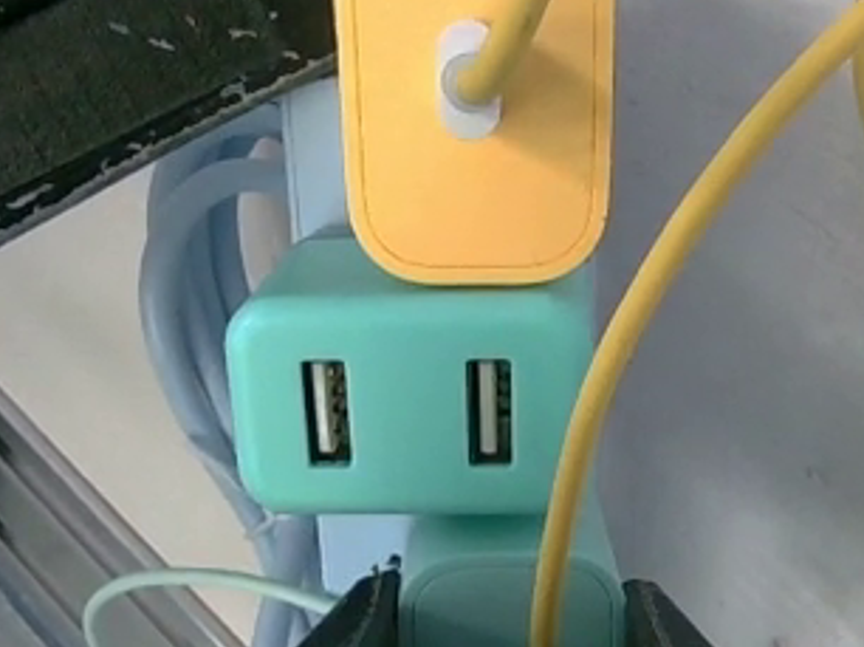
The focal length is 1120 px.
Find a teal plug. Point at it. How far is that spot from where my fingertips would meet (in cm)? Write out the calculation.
Where the fingertips would meet: pixel (514, 606), depth ≈ 14.9 cm
Teal plug: pixel (385, 396), depth ≈ 12.1 cm
Ahead = object depth - fingertip depth = 12.1 - 14.9 = -2.8 cm
Right of the fingertips ≈ -1.4 cm
Down from the fingertips ≈ -2.6 cm
Straight-line distance = √(ahead² + right² + down²) = √((-2.8)² + (-1.4)² + (-2.6)²) = 4.1 cm
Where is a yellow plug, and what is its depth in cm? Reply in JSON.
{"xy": [467, 199], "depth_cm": 11.5}
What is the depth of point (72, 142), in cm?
14.1
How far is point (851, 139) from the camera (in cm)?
18.2
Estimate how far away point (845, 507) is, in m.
0.200
